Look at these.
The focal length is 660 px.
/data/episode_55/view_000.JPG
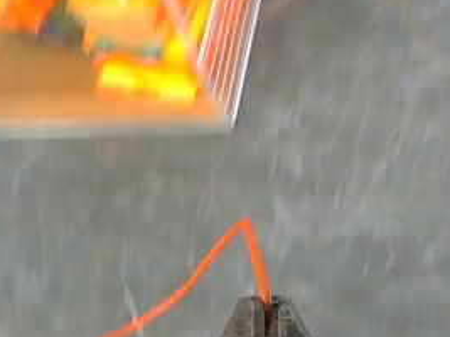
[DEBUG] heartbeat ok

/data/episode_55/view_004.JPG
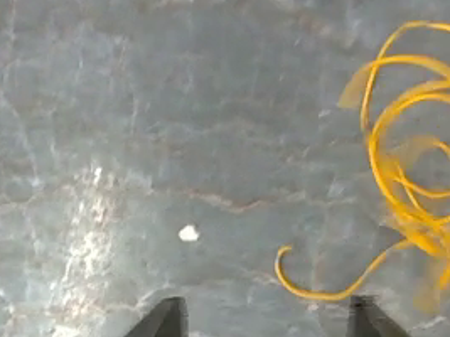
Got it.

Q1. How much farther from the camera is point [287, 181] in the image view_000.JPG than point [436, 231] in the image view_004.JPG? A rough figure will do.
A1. 26 cm

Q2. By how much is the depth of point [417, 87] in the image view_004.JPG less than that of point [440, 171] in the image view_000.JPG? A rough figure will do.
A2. 22 cm

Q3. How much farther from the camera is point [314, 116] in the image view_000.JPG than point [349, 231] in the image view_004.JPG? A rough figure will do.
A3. 28 cm

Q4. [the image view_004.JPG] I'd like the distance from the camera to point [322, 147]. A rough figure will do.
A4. 26 cm

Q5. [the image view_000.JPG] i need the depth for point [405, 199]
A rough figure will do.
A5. 48 cm

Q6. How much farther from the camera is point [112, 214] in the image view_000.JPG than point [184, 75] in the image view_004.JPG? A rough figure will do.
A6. 28 cm

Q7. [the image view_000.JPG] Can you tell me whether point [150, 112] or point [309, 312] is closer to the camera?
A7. point [309, 312]

